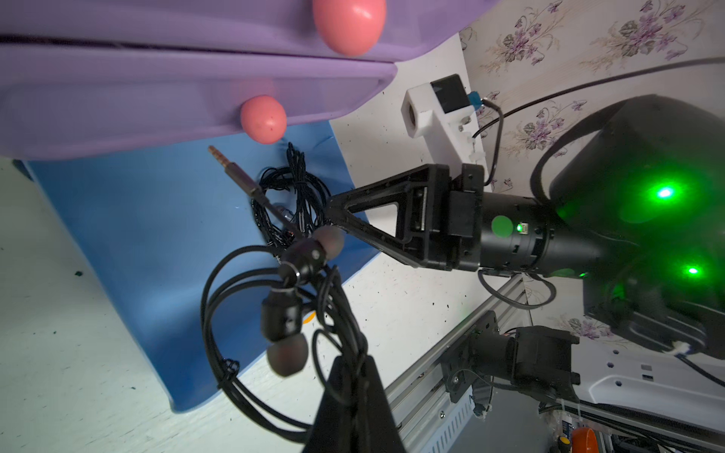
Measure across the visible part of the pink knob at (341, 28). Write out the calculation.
Physical span ≈ 2.1 cm
Opposite edges: (316, 28), (383, 28)
Apparent span = 383 - 316 = 67 px
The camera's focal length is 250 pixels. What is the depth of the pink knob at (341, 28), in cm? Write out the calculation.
Depth = focal length * physical span / apparent span = 250 * 2.1 / 67 = 7.8 cm
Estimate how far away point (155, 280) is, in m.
0.185
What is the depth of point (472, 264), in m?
0.164
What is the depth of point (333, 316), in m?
0.099
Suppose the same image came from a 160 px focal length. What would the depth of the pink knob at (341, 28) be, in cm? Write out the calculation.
Depth = focal length * physical span / apparent span = 160 * 2.1 / 67 = 5.0 cm
